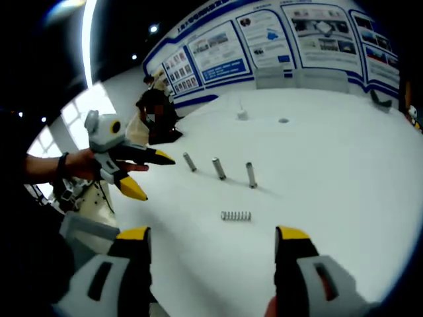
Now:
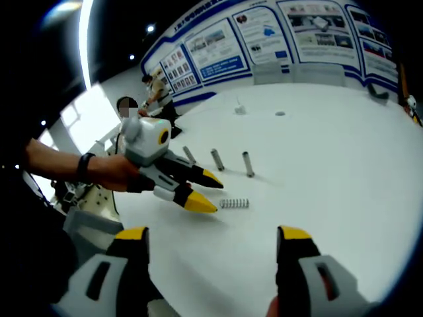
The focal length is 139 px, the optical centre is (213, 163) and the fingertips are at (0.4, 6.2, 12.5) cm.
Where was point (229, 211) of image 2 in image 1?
[230, 223]
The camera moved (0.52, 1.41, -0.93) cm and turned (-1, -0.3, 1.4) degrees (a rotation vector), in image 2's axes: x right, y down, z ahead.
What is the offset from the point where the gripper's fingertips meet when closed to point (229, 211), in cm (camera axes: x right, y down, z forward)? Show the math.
Same point in image 1: (230, 223)
Lens distortion: small
With the camera's turn undone = (230, 223) rotated by (1, 0.3, -1.4) degrees = (232, 220)
Disparity in y = 220 - 211 = 9 px, too small to triangulate
Depth ≈ 23.5 cm
Right of the camera ≈ 2.7 cm
Down from the camera ≈ 8.4 cm
Offset = (right, down, depth) - fingertips = (2.7, 8.4, 23.5) - (0.4, 6.2, 12.5) = (2.3, 2.2, 11.0) cm
Between the fingers? no
